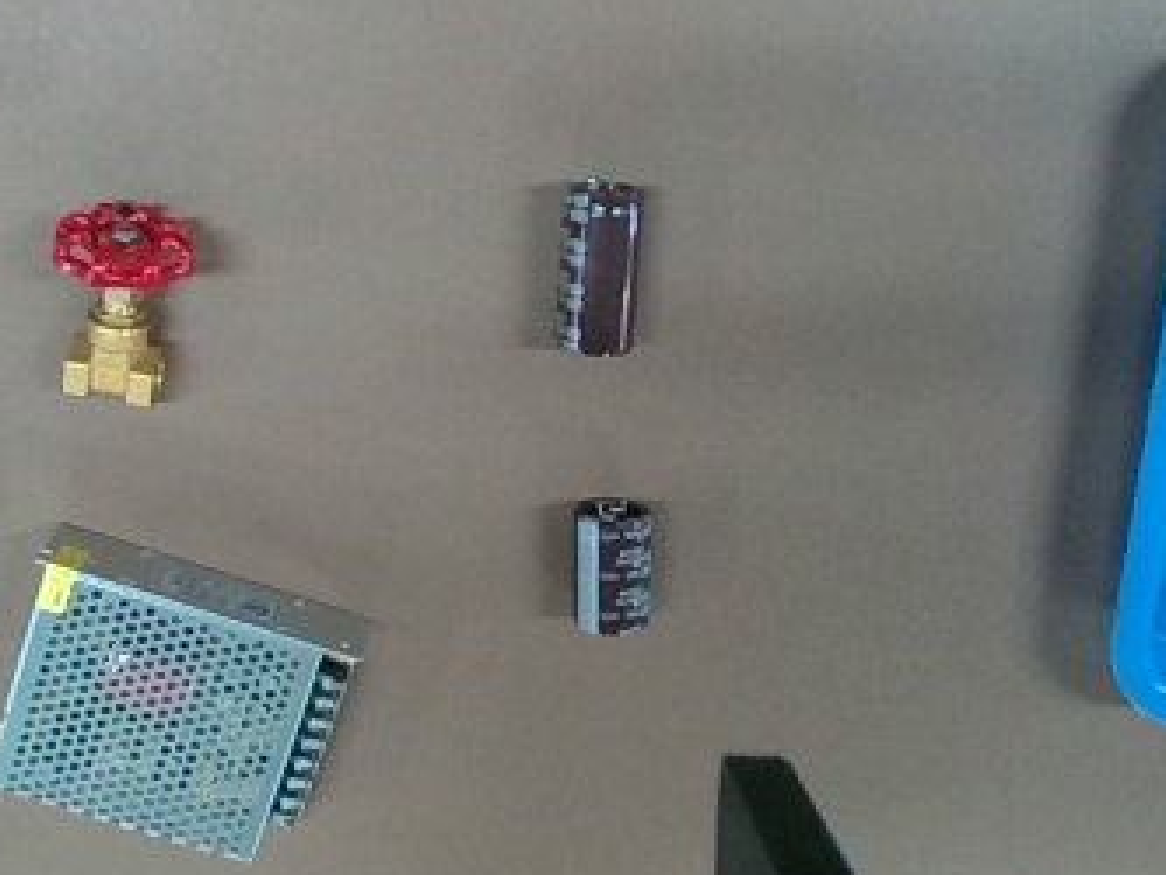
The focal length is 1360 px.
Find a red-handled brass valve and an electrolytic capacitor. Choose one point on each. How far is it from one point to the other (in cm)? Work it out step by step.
Red-handled brass valve: at (124, 250), depth ~ 48.6 cm
Electrolytic capacitor: at (597, 267), depth ~ 49.3 cm
Gap in the image plane ~ 17.0 cm
Depth gap = 49.3 - 48.6 = 0.7 cm
Total distance = sqrt(gap in the image plane**2 + depth gap**2) = sqrt(17.0**2 + 0.7**2) = 17.0 cm
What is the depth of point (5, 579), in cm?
55.1
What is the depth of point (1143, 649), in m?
0.518
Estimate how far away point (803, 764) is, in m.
0.566
